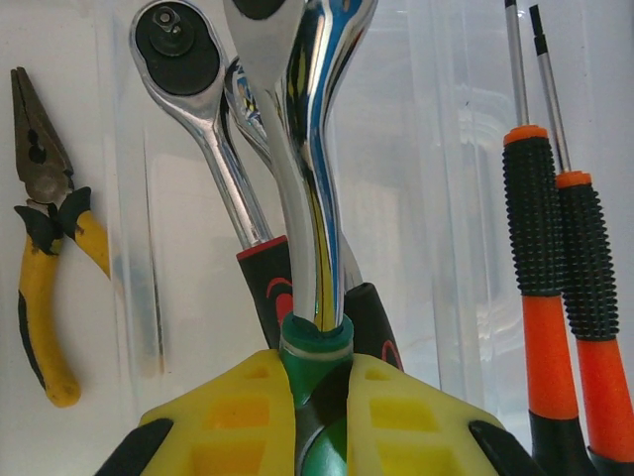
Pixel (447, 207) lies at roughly 22.1 cm from the camera.
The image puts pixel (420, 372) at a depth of 21.5 cm.
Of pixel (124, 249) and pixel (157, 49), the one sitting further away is pixel (124, 249).
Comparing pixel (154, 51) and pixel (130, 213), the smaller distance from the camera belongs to pixel (154, 51).
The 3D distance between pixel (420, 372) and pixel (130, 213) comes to 17.6 cm.
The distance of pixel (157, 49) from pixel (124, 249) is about 11.1 cm.
